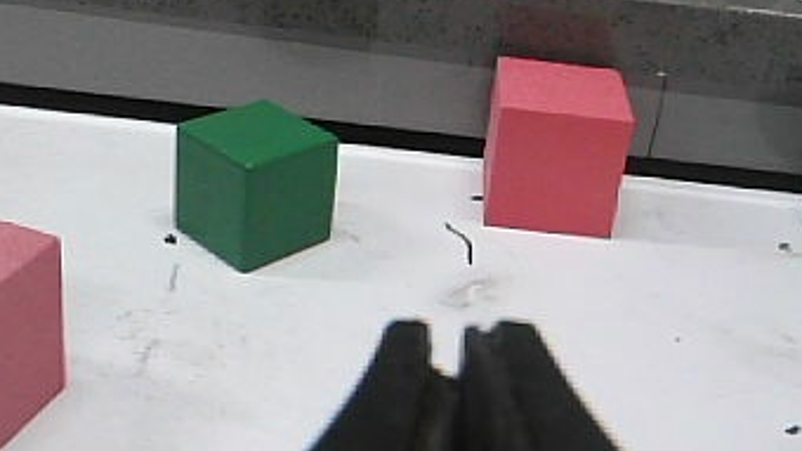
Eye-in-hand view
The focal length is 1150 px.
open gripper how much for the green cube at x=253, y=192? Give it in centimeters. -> 6.4
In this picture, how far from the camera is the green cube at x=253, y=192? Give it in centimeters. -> 45.1
